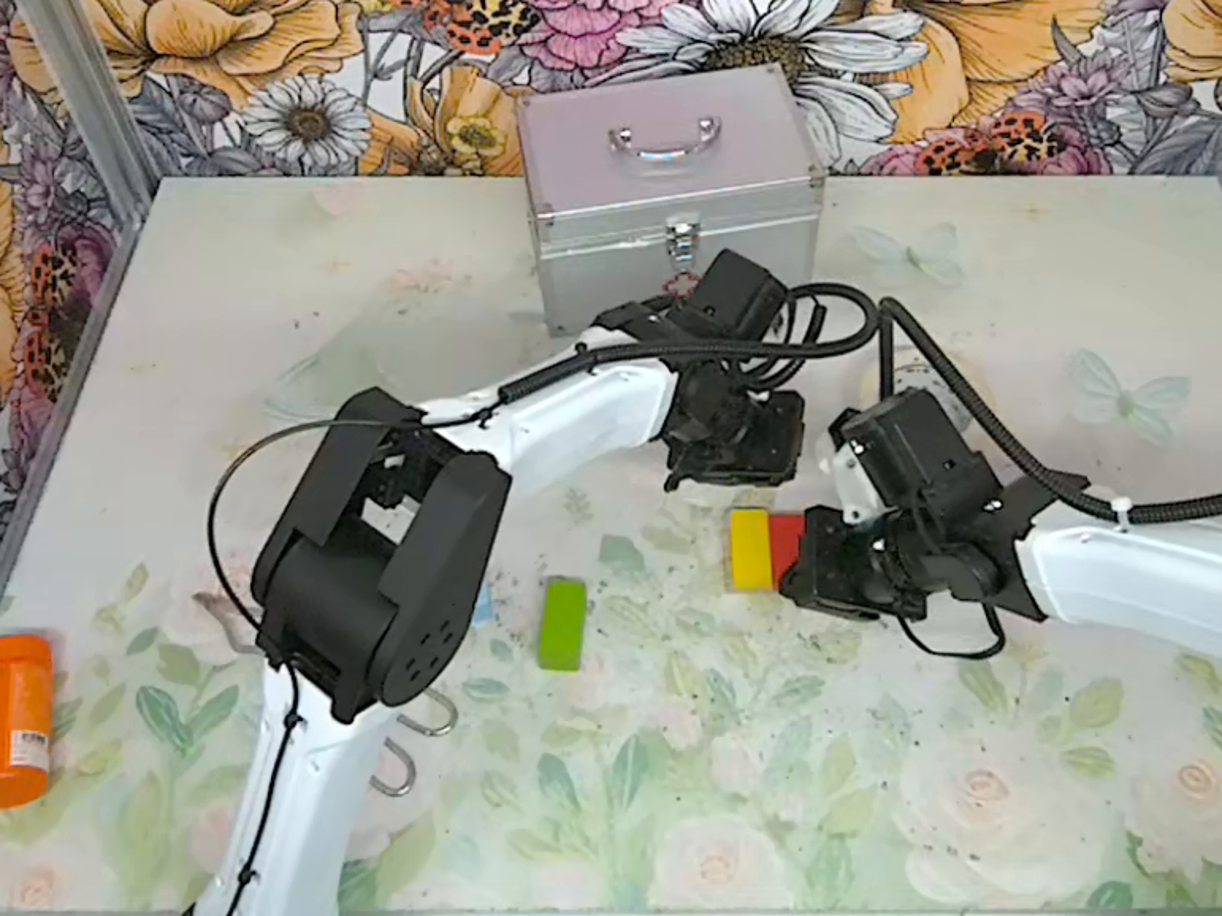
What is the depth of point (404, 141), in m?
1.225
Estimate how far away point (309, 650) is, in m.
0.592
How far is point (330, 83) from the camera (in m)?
1.167
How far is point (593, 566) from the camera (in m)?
0.966
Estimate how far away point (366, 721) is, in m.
0.578
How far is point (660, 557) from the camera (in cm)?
97.1
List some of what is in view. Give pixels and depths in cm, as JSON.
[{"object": "green wood block", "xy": [566, 609], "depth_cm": 93.9}]
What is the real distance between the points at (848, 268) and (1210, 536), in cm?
60.6
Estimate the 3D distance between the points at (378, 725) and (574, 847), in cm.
29.9
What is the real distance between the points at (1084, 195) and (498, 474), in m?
0.885
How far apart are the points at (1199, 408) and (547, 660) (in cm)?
60.9
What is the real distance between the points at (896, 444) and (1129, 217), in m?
0.619
